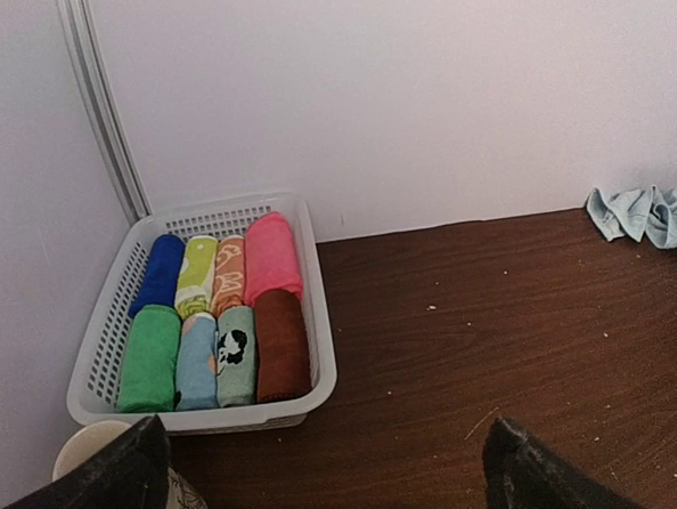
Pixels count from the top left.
Q1. State the position of the green roll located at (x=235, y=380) relative to the fingertips of the gripper as x, y, z values in cm, with the camera axes being x right, y up, z forward.
A1. (-8.7, -7.9, 26.3)

